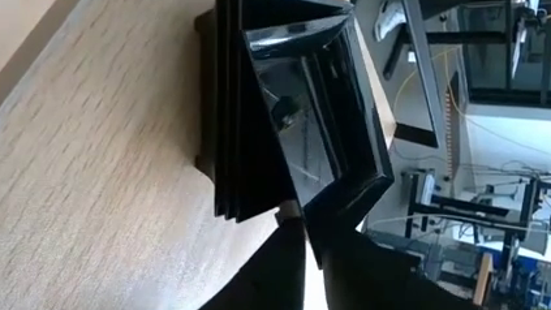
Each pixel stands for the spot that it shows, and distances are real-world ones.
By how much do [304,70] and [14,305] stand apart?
0.099 metres

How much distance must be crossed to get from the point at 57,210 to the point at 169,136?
3.3 cm

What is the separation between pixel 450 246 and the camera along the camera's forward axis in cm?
310.4

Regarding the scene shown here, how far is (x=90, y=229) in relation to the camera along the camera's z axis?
0.095 metres

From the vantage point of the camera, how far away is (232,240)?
139 mm

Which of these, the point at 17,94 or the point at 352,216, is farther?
the point at 352,216

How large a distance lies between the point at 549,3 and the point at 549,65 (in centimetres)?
162.9

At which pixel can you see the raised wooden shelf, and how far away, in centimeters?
[48, 186], 8.6 centimeters

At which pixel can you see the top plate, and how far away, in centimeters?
(311, 89), 13.9 centimeters

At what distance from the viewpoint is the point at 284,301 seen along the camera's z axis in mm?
63

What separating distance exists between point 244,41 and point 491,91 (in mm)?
4921

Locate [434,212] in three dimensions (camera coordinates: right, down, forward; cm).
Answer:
(130.2, 47.5, 343.7)

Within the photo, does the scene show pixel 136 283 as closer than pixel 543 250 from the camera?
Yes

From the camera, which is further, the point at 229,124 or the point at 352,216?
the point at 352,216

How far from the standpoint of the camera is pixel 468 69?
4433mm

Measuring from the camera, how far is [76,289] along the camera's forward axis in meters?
0.094

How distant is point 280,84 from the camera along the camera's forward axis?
128mm

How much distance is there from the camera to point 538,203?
3.376 meters

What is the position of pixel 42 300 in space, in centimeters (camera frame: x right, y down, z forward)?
(-4.9, 3.0, 8.8)
